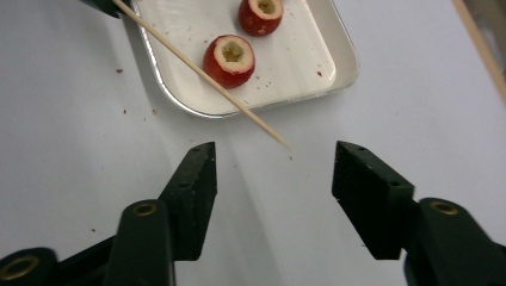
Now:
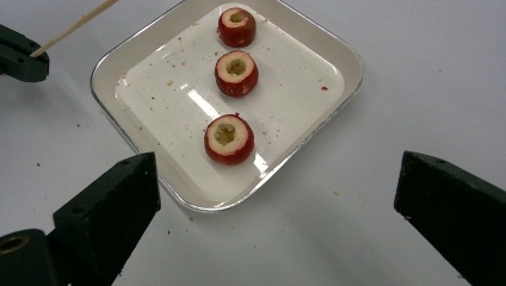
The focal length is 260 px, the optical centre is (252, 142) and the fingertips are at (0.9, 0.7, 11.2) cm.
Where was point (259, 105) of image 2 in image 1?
[264, 52]
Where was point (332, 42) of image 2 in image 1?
[343, 42]
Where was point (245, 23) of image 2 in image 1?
out of view
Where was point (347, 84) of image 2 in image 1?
[338, 80]
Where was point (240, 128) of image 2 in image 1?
[248, 55]
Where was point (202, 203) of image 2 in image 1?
[176, 100]
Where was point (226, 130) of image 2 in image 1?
[232, 51]
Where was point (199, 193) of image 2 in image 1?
[176, 90]
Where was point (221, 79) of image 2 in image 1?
[249, 5]
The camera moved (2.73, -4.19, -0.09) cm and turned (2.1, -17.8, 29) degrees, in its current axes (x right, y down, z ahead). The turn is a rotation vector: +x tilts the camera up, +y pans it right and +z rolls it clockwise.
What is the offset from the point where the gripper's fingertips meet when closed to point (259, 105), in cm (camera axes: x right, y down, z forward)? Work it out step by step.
Same point in image 1: (264, 52)
Lens distortion: small
Without the rotation = (264, 52) rotated by (-2.1, 17.8, -29) degrees = (299, 44)
Disparity in y = 44 − 105 = -61 px
Pixels from centre = 44 − 142 = -98 px
Depth = (focal length × move down − pixels from centre × move ahead) / disparity = (260 × (-4.19) − (-98) × (-0.09)) / (-61) = (-1089.4 − 8.82) / (-61) = -1098.22 / (-61) = 18.0 cm
Right of the camera = (x − centre x) × depth / focal length = (259 − 252) × 18.0 / 260 = 0.5 cm
Down from the camera = (y − centre y) × depth / focal length = (105 − 142) × 18.0 / 260 = -2.6 cm
Offset = (right, down, depth) − fingertips = (0.5, -2.6, 18.0) − (0.9, 0.7, 11.2) = (-0.4, -3.3, 6.8) cm
Between the fingers? no
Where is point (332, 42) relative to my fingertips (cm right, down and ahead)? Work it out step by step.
Same point in image 1: (343, 42)
Lens distortion: small
Without the rotation = (343, 42) rotated by (-2.1, 17.8, -29) degrees = (371, -17)
Disparity in y = -17 − 42 = -59 px
Pixels from centre = -17 − 142 = -159 px
Depth = (focal length × move down − pixels from centre × move ahead) / disparity = (260 × (-4.19) − (-159) × (-0.09)) / (-59) = (-1089.4 − 14.31) / (-59) = -1103.71 / (-59) = 18.7 cm
Right of the camera = (x − centre x) × depth / focal length = (332 − 252) × 18.7 / 260 = 5.8 cm
Down from the camera = (y − centre y) × depth / focal length = (42 − 142) × 18.7 / 260 = -7.2 cm
Offset = (right, down, depth) − fingertips = (5.8, -7.2, 18.7) − (0.9, 0.7, 11.2) = (4.9, -7.9, 7.5) cm
Between the fingers? no
